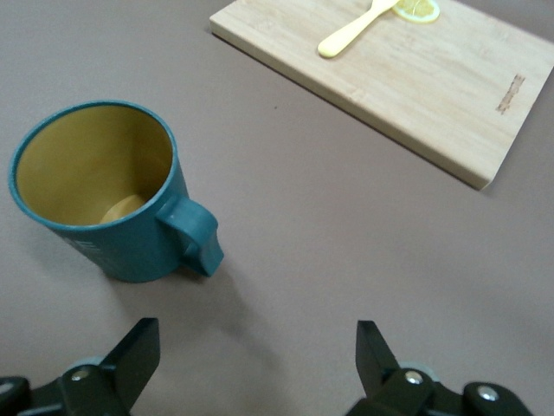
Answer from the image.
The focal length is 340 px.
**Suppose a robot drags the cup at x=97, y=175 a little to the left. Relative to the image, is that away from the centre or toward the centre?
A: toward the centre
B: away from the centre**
B

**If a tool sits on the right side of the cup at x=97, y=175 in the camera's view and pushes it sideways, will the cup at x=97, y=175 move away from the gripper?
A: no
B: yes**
B

